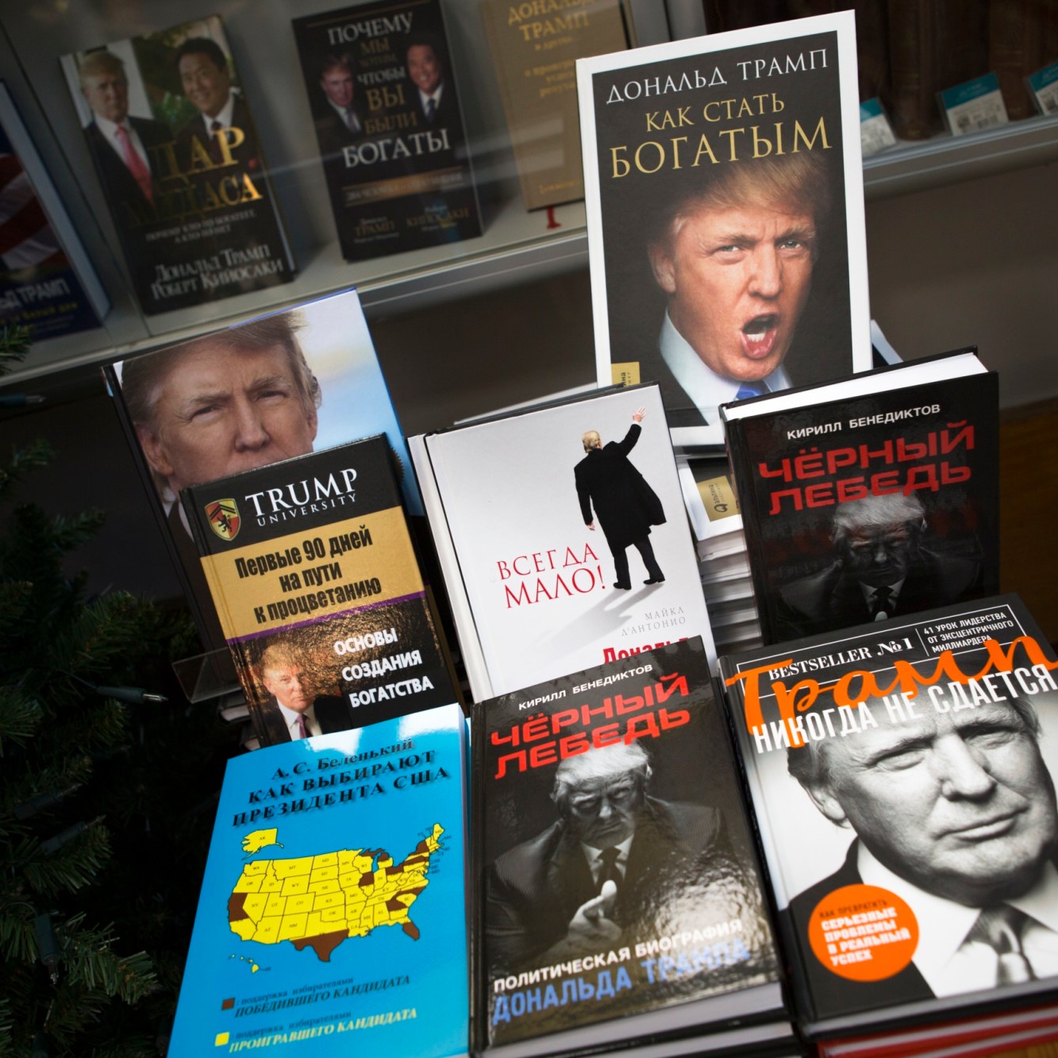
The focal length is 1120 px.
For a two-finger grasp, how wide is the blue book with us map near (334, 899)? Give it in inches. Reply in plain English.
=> I'd put it at 5.7 inches.
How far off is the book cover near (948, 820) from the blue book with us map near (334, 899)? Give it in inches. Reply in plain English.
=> It's about 12.3 inches.
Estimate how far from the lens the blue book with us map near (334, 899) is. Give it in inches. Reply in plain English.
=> The blue book with us map near (334, 899) sits about 23.3 inches away.
